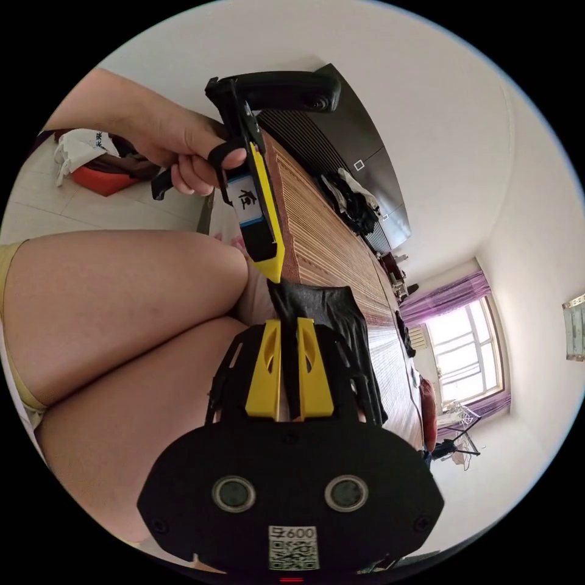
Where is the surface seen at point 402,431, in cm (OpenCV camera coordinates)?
(49.7, 57.7, 52.7)

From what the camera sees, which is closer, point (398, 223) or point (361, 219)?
point (361, 219)

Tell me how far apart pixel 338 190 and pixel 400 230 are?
1423 mm

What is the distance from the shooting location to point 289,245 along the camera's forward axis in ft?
1.153

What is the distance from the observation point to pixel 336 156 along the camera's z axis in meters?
0.942

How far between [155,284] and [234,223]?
26.4 cm

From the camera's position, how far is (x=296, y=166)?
792 mm

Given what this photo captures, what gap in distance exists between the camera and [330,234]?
2.101 feet

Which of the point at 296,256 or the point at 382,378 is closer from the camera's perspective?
the point at 296,256

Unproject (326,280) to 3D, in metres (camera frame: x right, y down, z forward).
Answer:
(0.095, -0.048, 0.429)

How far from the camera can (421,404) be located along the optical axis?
3.485 ft

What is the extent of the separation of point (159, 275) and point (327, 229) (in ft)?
2.045

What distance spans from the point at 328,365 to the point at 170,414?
0.136m

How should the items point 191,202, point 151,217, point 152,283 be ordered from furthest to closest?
point 191,202 > point 151,217 > point 152,283

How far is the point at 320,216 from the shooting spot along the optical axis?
0.633 metres

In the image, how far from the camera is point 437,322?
332.7 cm

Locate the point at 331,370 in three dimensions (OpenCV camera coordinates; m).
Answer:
(0.019, 0.033, 0.075)

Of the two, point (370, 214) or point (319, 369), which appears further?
point (370, 214)

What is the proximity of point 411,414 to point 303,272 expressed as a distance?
108.7cm

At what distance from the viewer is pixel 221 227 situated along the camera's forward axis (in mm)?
368

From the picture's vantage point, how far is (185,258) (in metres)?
0.158

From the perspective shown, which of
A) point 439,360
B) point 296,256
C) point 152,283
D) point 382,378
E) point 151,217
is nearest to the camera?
point 152,283

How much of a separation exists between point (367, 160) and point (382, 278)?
102.6cm
